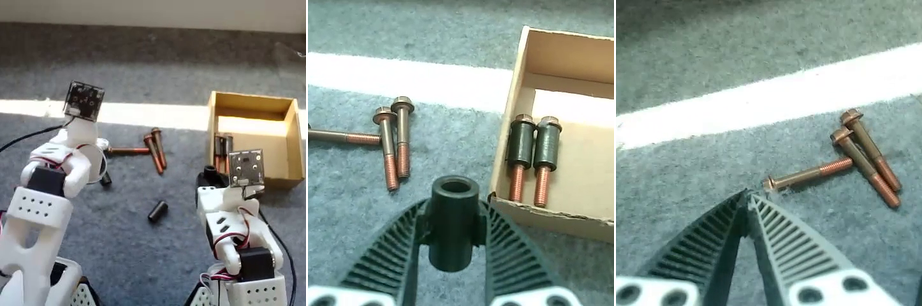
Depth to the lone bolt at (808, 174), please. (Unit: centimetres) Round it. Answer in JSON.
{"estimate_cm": 23}
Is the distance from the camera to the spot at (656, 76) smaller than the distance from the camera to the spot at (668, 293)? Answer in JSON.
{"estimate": false}
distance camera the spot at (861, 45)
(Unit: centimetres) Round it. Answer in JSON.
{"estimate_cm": 28}
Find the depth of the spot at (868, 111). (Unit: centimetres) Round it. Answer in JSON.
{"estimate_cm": 25}
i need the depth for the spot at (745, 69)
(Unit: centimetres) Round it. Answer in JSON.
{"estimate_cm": 28}
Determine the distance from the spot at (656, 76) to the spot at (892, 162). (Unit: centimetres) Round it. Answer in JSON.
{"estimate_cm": 23}
